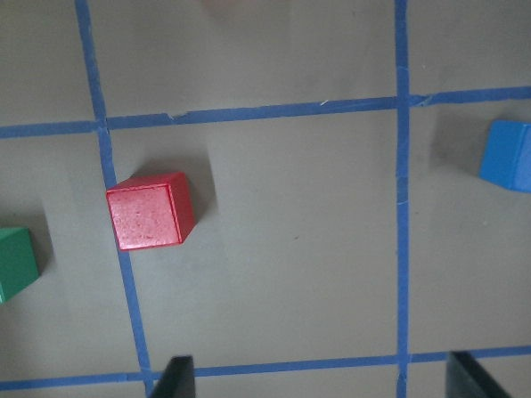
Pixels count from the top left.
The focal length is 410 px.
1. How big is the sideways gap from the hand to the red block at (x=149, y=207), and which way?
Just about 0.114 meters to the left.
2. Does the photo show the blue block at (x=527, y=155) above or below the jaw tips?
The blue block at (x=527, y=155) appears above the jaw tips in the photo.
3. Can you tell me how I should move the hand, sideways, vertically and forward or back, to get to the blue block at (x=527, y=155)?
You'd move 0.161 meters to the right, 0.088 meters up and 0.143 meters forward.
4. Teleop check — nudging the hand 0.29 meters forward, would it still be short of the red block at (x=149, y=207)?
No.
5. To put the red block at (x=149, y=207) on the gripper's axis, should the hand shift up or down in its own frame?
For pointing at the red block at (x=149, y=207), the required vertical shift in the end effector's frame is up.
